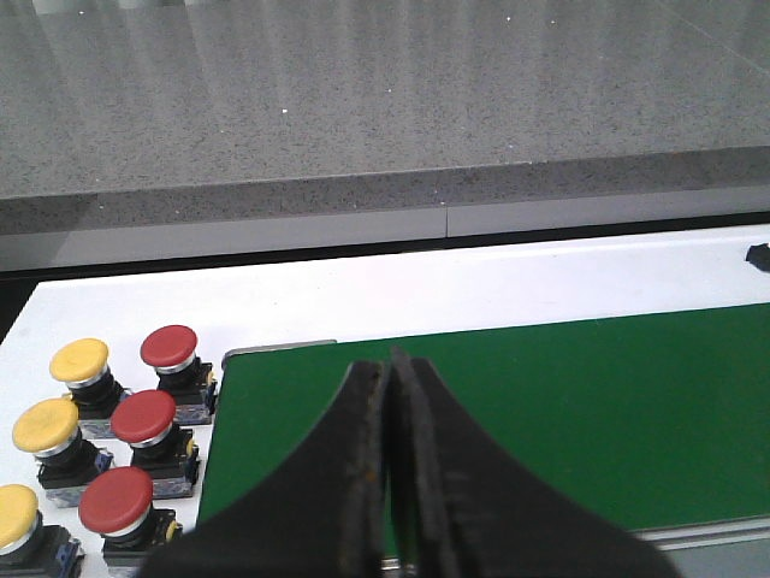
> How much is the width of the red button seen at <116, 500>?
Around 0.038 m
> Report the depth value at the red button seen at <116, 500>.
Around 0.324 m
